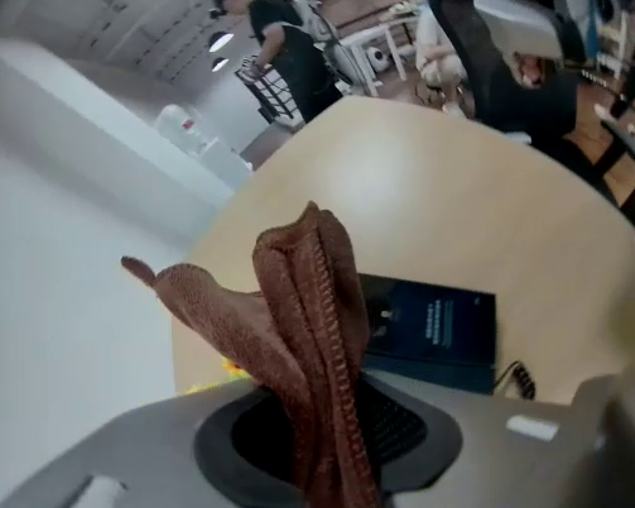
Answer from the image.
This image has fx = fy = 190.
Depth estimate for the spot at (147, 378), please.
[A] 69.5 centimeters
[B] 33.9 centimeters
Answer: [B] 33.9 centimeters
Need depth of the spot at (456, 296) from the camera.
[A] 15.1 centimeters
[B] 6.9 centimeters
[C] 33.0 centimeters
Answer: [A] 15.1 centimeters
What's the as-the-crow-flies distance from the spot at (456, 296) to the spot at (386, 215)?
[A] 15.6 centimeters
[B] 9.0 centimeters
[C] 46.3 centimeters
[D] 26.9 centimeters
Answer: [A] 15.6 centimeters
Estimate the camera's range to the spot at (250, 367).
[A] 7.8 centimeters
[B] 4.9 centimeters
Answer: [A] 7.8 centimeters
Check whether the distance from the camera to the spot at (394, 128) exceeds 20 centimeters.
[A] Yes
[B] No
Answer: [A] Yes
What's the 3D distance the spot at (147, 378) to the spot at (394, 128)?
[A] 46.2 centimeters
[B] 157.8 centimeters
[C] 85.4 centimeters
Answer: [C] 85.4 centimeters
